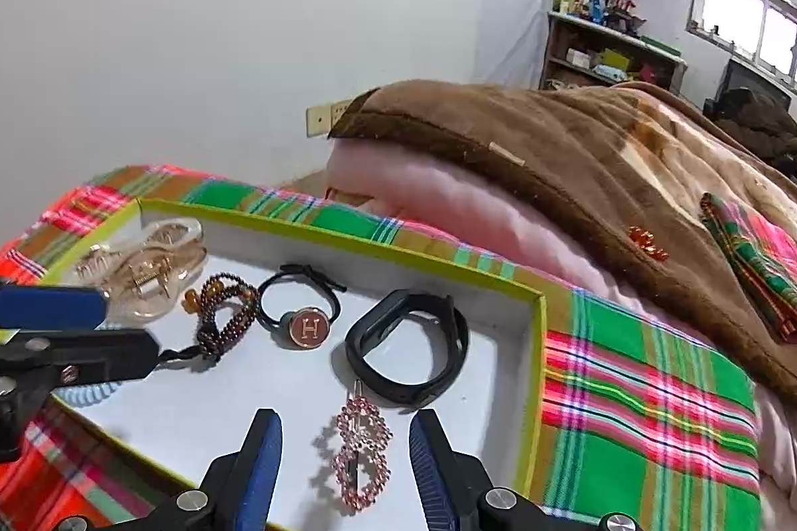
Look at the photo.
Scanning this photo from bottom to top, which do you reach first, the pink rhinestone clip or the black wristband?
the pink rhinestone clip
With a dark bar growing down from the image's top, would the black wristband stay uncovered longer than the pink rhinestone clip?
no
